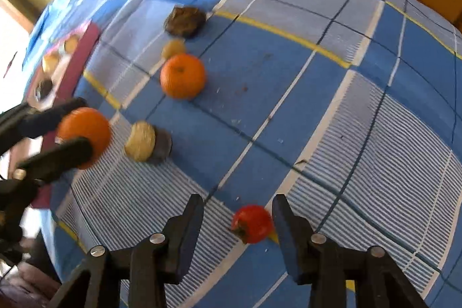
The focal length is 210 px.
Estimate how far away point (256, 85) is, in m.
0.172
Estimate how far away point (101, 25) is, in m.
0.267
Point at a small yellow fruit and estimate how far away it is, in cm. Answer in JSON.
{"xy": [175, 47], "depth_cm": 18.0}
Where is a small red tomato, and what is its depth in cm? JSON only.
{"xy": [251, 223], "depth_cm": 11.9}
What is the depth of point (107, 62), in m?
0.212
